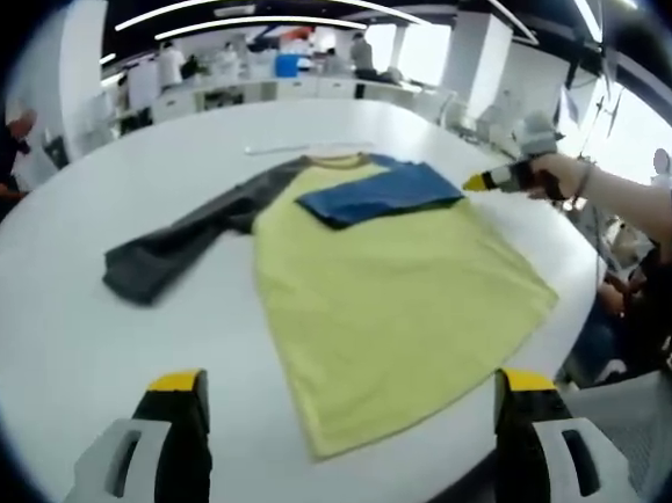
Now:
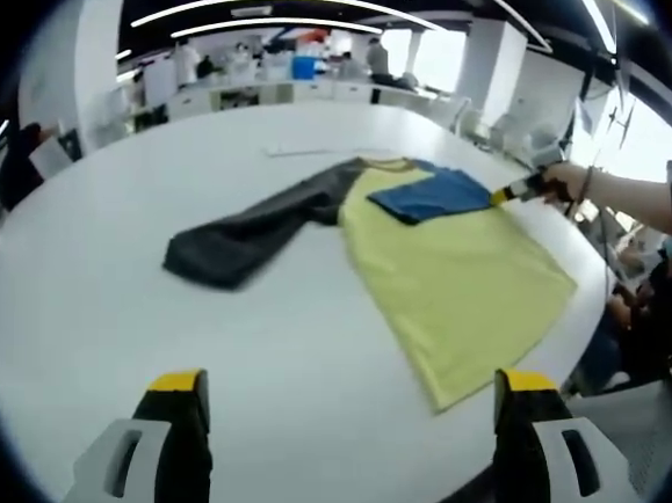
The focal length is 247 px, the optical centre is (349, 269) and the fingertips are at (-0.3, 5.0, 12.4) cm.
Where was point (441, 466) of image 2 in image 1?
[424, 471]
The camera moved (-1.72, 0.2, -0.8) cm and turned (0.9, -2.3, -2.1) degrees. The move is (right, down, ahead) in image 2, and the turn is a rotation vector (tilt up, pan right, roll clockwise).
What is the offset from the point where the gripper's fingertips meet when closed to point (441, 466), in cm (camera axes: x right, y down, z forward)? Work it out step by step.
Same point in image 1: (424, 471)
Lens distortion: noticeable, but triangulation still works here
Without the rotation = (424, 471) rotated by (-0.9, 2.3, 2.1) degrees = (428, 483)
Shift in y = 483 - 466 = 17 px
Pixels from centre = 483 - 269 = 214 px
Depth = (focal length * move down - pixels from centre * move ahead) / shift = (247 * 0.2 - 214 * (-0.8)) / 17 = (49.4 - (-171.2)) / 17 = 220.6 / 17 = 13.0 cm
Right of the camera ~ 6.9 cm
Down from the camera ~ 14.7 cm
From the fingertips = (right, down, depth) - fingertips = (6.9, 14.7, 13.0) - (-0.3, 5.0, 12.4) = (7.2, 9.7, 0.6) cm
If I closed now, would that point be between the fingertips? no
